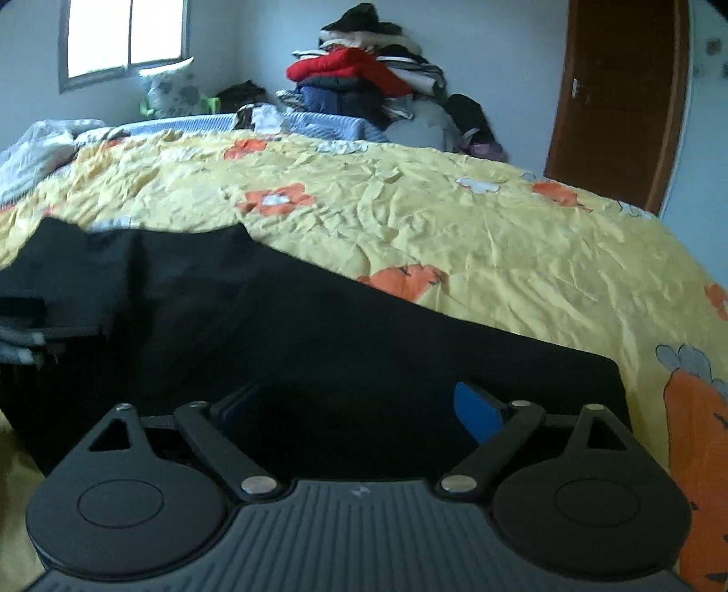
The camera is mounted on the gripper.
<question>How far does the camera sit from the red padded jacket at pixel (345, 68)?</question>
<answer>about 58.9 inches</answer>
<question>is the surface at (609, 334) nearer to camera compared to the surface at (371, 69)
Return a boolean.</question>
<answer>true</answer>
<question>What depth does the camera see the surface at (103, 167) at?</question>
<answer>about 20.8 inches</answer>
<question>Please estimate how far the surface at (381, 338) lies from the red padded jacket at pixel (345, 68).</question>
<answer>about 72.3 inches</answer>
